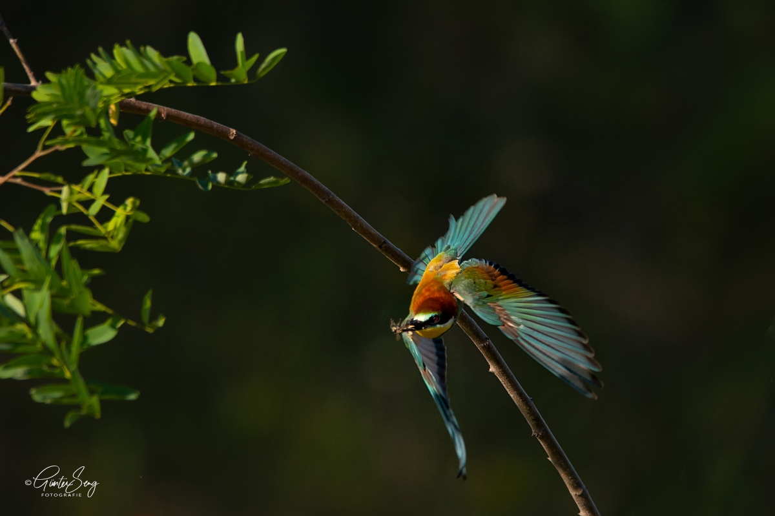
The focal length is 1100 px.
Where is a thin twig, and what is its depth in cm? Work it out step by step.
Pixel: (32, 185)
Endpoints: (6, 179), (61, 189)
Size in the image = sqrt((61 - 6)**2 + (189 - 179)**2) = 56 px
Real size ~ 4.2 cm
Depth = focal length * real size / size in the image = 1100 * 4.2 / 56 = 82.5 cm
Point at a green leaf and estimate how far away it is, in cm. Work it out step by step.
Pixel: (46, 325)
Endpoints: (46, 290), (54, 355)
Size in the image = sqrt((54 - 46)**2 + (355 - 290)**2) = 65 px
Real size ~ 4.8 cm
Depth = focal length * real size / size in the image = 1100 * 4.8 / 65 = 81.2 cm
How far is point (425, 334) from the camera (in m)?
1.144
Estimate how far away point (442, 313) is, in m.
1.126
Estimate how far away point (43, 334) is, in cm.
80.4
